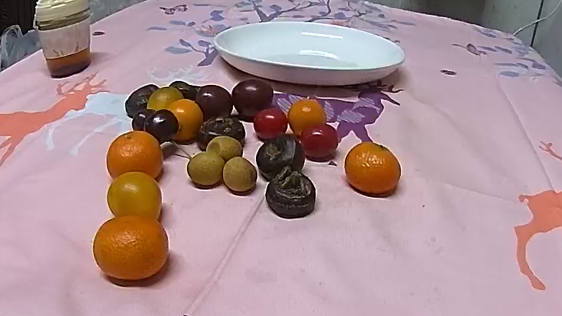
Horizontal move in the image needed to bring the lidded jar to the lone mandarin: right.
Taking the empty white oval dish @ (309, 52) as reference, the lidded jar appears on the left side in the photo.
the depth move for the empty white oval dish @ (309, 52) to reach the lone mandarin, relative to the camera, is closer
toward the lone mandarin, the camera-relative depth direction for the lidded jar: closer
Along the image's vertical axis, the empty white oval dish @ (309, 52) is displaced from the lone mandarin in this direction: up.
